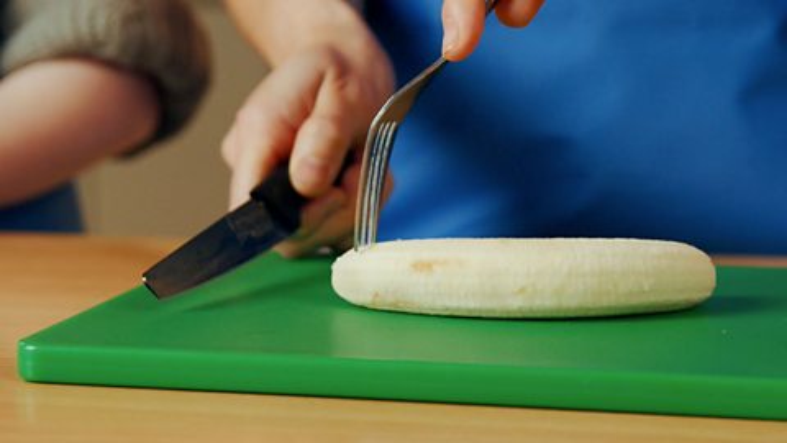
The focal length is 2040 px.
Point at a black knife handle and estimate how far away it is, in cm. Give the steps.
Location: (281, 197)
Endpoints: (271, 173), (297, 228)
Size in pixels = sqrt((297 - 271)^2 + (228 - 173)^2) = 61 px
Physical size ≈ 2.8 cm
Depth = focal length * physical size / size in pixels = 2040 * 2.8 / 61 = 93.6 cm
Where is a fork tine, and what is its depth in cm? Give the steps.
Location: (379, 178)
Endpoints: (368, 243), (389, 122)
Size in pixels = sqrt((389 - 368)^2 + (243 - 122)^2) = 123 px
Physical size ≈ 5.3 cm
Depth = focal length * physical size / size in pixels = 2040 * 5.3 / 123 = 87.9 cm
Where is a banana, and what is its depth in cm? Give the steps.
Location: (525, 278)
Endpoints: (332, 278), (715, 278)
Size in pixels = 715 - 332 = 383 px
Physical size ≈ 14.8 cm
Depth = focal length * physical size / size in pixels = 2040 * 14.8 / 383 = 78.8 cm
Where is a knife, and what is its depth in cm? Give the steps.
Location: (232, 238)
Endpoints: (151, 291), (340, 173)
Size in pixels = sqrt((340 - 151)^2 + (291 - 173)^2) = 223 px
Physical size ≈ 9.6 cm
Depth = focal length * physical size / size in pixels = 2040 * 9.6 / 223 = 87.8 cm
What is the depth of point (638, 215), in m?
1.03
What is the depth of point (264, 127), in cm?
94.9
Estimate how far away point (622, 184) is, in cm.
103.0
